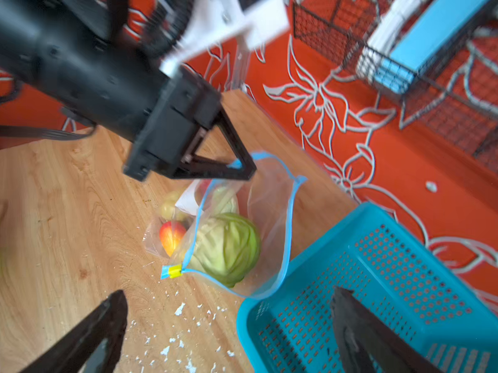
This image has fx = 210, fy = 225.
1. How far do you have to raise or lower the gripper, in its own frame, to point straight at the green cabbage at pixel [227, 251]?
down 8.3 cm
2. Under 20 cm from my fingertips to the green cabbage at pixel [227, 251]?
yep
